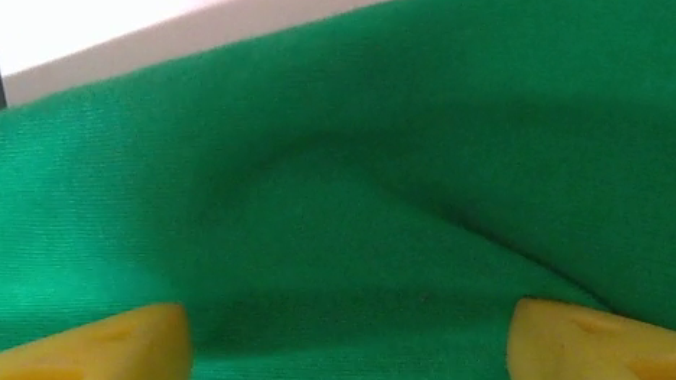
the 3d offset from hand to the green cloth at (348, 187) in hand frame
Give it in centimetres.
left by 0.1cm, up by 2.0cm, forward by 1.2cm
